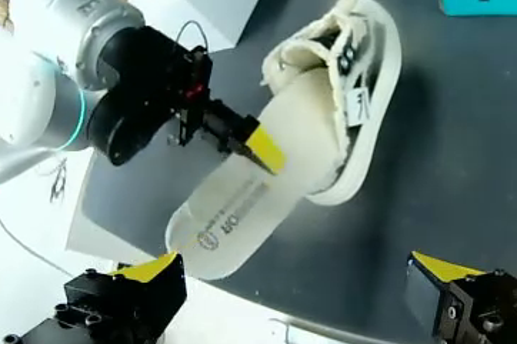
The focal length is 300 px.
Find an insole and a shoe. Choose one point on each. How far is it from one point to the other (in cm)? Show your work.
Insole: at (240, 203), depth ≈ 23.2 cm
Shoe: at (354, 42), depth ≈ 28.1 cm
Difference across the image ≈ 18.1 cm
Depth difference = 28.1 − 23.2 = 4.9 cm
Distance = √(difference across the image² + depth difference²) = √(18.1² + 4.9²) = 18.8 cm
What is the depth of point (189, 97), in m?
0.231
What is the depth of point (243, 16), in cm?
52.4
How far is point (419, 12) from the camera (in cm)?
35.2
